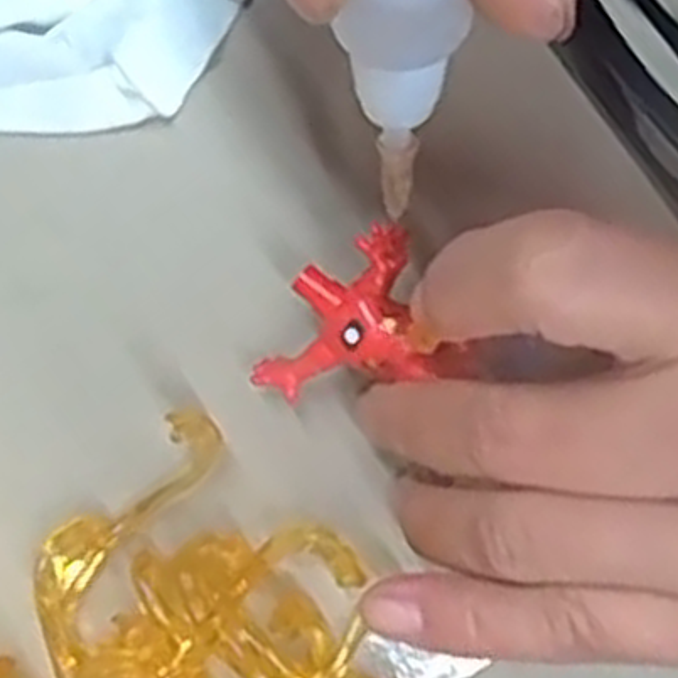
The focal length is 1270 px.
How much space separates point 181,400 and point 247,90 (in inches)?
2.94

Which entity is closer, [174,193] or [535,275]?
[535,275]

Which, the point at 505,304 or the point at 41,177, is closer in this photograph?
the point at 505,304

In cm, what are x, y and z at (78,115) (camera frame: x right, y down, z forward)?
(-6.2, -5.2, 29.2)

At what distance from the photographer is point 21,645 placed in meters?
0.279

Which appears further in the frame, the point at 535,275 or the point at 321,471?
the point at 321,471

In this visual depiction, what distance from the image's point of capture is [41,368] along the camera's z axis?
0.957ft

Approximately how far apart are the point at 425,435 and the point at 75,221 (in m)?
0.103

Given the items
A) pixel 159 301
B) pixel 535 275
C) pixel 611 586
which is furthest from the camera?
pixel 159 301

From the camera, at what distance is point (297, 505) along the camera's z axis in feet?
0.938

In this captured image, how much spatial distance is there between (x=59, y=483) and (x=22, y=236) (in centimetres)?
5.7

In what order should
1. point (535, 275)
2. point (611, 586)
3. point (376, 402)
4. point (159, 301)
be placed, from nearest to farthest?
point (535, 275), point (611, 586), point (376, 402), point (159, 301)

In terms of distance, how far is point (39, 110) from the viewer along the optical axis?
292mm

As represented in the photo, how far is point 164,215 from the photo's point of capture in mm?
294

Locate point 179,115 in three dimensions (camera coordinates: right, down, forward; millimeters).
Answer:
(-38, -53, 295)

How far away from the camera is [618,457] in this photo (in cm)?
22.0

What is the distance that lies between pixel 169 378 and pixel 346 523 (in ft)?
0.165

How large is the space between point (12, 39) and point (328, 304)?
99 millimetres

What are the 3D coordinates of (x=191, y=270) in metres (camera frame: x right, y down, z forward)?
(-0.034, -0.016, 0.294)

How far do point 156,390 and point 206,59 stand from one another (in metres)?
0.079

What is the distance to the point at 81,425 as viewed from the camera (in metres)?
0.289

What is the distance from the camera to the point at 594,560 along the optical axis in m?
0.226

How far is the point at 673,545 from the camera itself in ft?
0.724
